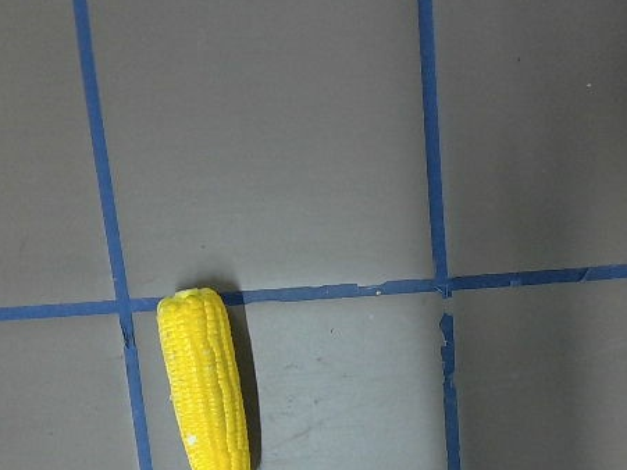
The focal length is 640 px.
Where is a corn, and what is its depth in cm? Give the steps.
Position in the image: (195, 324)
Edges: (176, 417), (242, 405)
Apparent size = sqrt((242 - 176)^2 + (417 - 405)^2) = 67 px
True size: about 4.7 cm
Depth = focal length * true size / apparent size = 640 * 4.7 / 67 = 44.9 cm
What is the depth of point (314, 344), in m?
0.493
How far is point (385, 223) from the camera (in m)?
0.474
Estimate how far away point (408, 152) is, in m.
0.464
